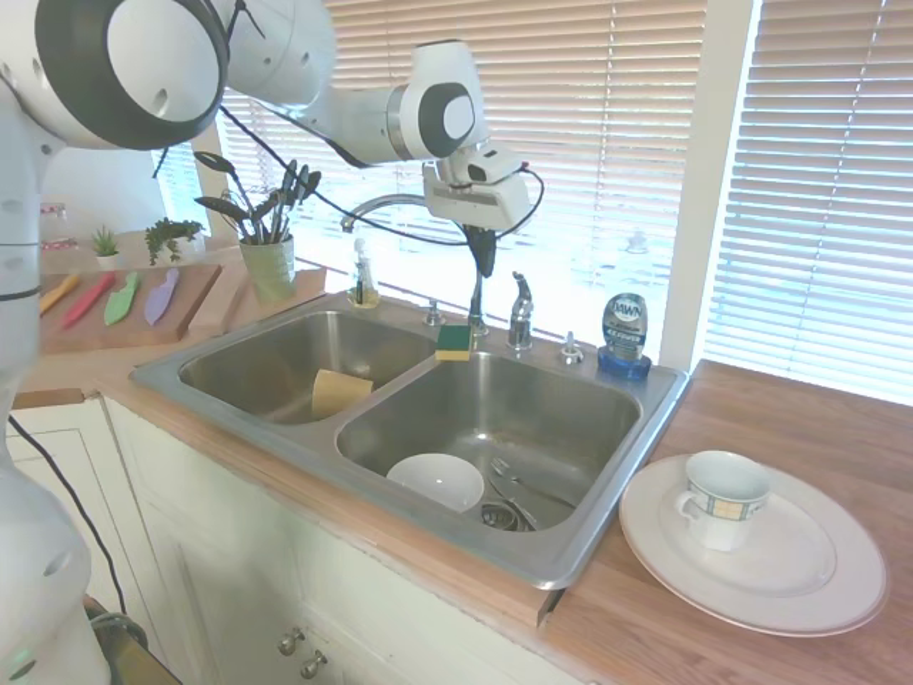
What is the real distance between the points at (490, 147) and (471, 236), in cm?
14.7
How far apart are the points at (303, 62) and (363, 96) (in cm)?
23.9
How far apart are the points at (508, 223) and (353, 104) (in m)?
0.256
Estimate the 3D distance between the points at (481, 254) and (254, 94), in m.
0.455
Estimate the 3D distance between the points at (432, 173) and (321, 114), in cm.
23.8
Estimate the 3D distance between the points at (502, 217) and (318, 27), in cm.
36.9
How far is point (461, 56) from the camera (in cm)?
71.0
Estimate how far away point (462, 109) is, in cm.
69.4
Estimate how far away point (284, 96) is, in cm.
50.6
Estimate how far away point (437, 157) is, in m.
0.697
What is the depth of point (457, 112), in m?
0.687
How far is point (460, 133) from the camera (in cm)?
69.8
